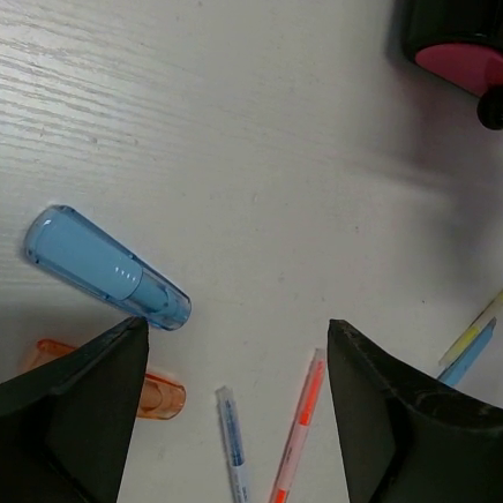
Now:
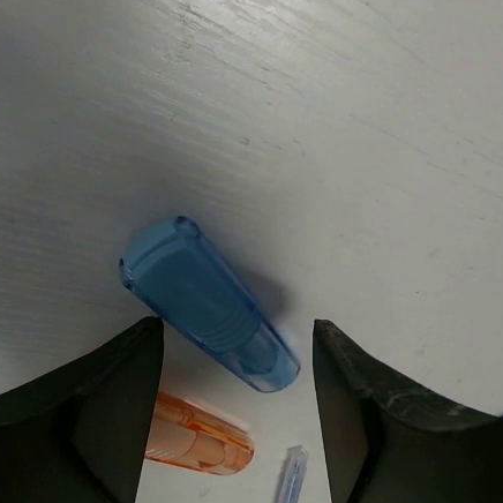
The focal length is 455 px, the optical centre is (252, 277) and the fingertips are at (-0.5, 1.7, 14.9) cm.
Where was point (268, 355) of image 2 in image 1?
[160, 294]
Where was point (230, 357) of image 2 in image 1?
[129, 301]
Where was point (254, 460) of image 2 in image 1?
[188, 400]
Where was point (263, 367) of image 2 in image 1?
[160, 305]
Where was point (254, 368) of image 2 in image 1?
[153, 308]
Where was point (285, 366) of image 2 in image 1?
[179, 302]
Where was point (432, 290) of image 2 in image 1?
[265, 226]
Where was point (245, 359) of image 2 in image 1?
[142, 301]
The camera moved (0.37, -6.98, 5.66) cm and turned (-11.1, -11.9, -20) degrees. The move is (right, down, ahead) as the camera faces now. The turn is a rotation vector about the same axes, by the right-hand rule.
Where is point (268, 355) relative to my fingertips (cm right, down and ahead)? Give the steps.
Same point in image 1: (160, 294)
Lens distortion: small
Without the rotation = (160, 294) rotated by (11.1, 11.9, 20) degrees = (268, 191)
Disparity in y = 191 - 355 = -164 px
Pixels from centre = 191 - 277 = -86 px
Depth = (focal length × move down - pixels from centre × move ahead) / disparity = (455 × (-6.98) - (-86) × 5.66) / (-164) = (-3175.9 - (-486.76)) / (-164) = -2689.14 / (-164) = 16.4 cm
Right of the camera = (x - centre x) × depth / focal length = (268 - 252) × 16.4 / 455 = 0.6 cm
Down from the camera = (y - centre y) × depth / focal length = (355 - 277) × 16.4 / 455 = 2.8 cm
Offset = (right, down, depth) - fingertips = (0.6, 2.8, 16.4) - (-0.5, 1.7, 14.9) = (1.1, 1.1, 1.5) cm
Between the fingers? no
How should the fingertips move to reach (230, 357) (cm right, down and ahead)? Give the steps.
Same point in image 1: (129, 301)
Lens distortion: small
Without the rotation = (129, 301) rotated by (11.1, 11.9, 20) degrees = (238, 188)
Disparity in y = 188 - 357 = -169 px
Pixels from centre = 188 - 277 = -89 px
Depth = (focal length × move down - pixels from centre × move ahead) / disparity = (455 × (-6.98) - (-89) × 5.66) / (-169) = (-3175.9 - (-503.74)) / (-169) = -2672.16 / (-169) = 15.8 cm
Right of the camera = (x - centre x) × depth / focal length = (230 - 252) × 15.8 / 455 = -0.8 cm
Down from the camera = (y - centre y) × depth / focal length = (357 - 277) × 15.8 / 455 = 2.8 cm
Offset = (right, down, depth) - fingertips = (-0.8, 2.8, 15.8) - (-0.5, 1.7, 14.9) = (-0.3, 1.1, 0.9) cm
Between the fingers? maybe
